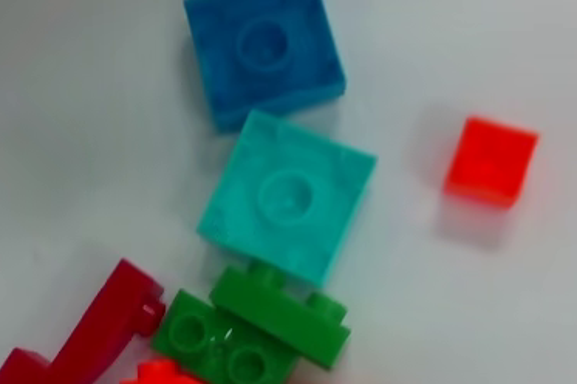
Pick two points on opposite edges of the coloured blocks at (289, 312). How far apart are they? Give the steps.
Actual size ≈ 3.1 cm
Opposite edges: (221, 275), (345, 343)
Size in pixels = √((345 - 221)² + (343 - 275)²) = 141 px
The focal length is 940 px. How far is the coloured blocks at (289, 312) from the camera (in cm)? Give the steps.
Depth = focal length × actual size / size in pixels = 940 × 3.1 / 141 = 20.7 cm
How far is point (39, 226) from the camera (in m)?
0.24
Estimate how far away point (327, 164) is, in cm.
21.6
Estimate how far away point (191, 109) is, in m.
0.23
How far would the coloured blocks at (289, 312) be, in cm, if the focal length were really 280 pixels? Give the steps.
Depth = focal length × actual size / size in pixels = 280 × 3.1 / 141 = 6.2 cm
